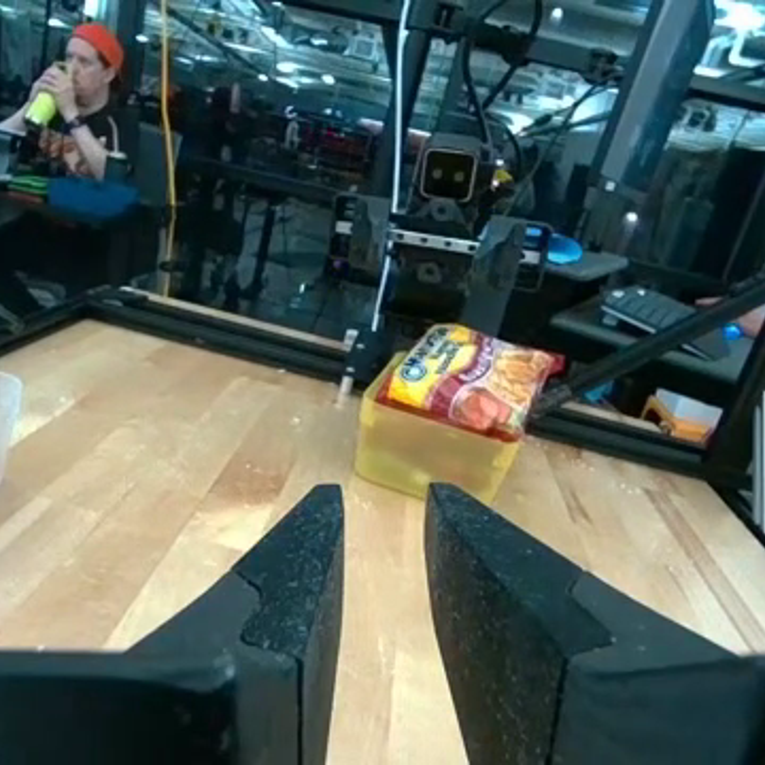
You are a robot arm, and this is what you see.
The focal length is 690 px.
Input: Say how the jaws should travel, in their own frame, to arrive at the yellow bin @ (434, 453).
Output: The gripper should go 8.1 centimetres right, 17.6 centimetres down and 39.2 centimetres forward.
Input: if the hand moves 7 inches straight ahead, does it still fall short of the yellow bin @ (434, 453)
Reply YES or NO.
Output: YES
